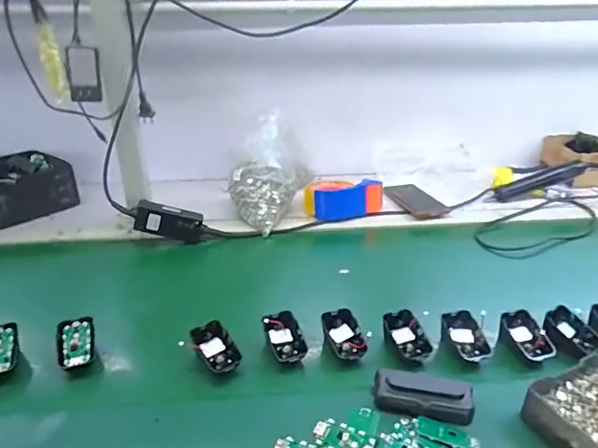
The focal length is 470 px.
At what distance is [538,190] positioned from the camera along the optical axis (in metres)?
1.03

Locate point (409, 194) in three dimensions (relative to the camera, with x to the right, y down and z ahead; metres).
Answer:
(0.251, -0.068, 1.071)

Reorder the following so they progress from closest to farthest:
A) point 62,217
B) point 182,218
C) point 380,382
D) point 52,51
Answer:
1. point 52,51
2. point 380,382
3. point 182,218
4. point 62,217

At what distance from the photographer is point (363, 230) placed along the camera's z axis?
937 millimetres

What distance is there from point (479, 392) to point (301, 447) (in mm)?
217

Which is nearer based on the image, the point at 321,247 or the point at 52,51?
the point at 52,51

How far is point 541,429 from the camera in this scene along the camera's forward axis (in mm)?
495

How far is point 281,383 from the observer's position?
0.57 metres

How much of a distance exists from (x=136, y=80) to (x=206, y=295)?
390 millimetres

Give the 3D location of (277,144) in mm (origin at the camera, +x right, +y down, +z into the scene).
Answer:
(-40, -149, 883)

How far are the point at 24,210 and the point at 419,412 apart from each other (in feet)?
2.60

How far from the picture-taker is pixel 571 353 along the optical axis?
1.921 ft

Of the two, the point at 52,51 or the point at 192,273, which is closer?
the point at 52,51

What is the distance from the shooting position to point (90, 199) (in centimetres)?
97.2

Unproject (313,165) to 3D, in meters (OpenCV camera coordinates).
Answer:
(0.036, -0.142, 1.146)

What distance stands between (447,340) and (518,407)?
11.4cm

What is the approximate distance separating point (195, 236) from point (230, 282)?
0.10m

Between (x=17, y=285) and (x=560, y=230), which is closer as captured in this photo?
(x=17, y=285)

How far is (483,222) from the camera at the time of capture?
3.050 ft

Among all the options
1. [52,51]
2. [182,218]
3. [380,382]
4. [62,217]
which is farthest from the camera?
[62,217]

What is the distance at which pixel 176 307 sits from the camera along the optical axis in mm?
880

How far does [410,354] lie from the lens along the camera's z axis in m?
0.59

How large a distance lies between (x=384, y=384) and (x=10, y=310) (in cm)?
67.1
